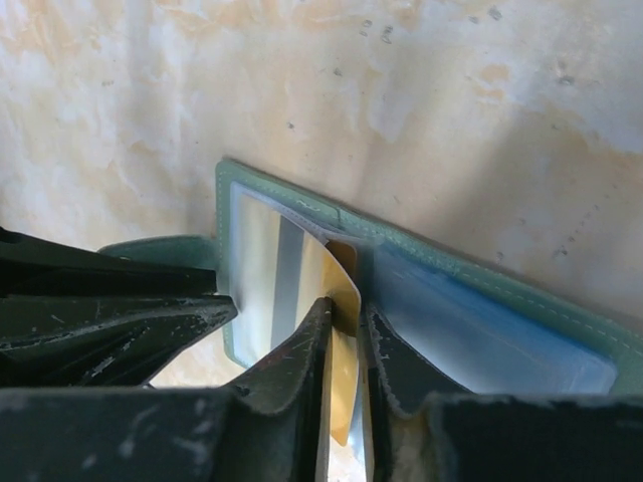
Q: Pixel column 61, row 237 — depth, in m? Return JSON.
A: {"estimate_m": 0.303}
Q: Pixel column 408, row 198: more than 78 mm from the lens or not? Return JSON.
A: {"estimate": true}
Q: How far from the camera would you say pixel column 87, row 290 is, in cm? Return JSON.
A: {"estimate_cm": 16.9}
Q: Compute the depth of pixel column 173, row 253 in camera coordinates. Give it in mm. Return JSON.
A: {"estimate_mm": 194}
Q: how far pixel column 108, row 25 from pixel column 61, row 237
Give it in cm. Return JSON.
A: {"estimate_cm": 16.9}
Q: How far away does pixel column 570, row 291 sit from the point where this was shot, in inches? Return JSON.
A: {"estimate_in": 4.3}
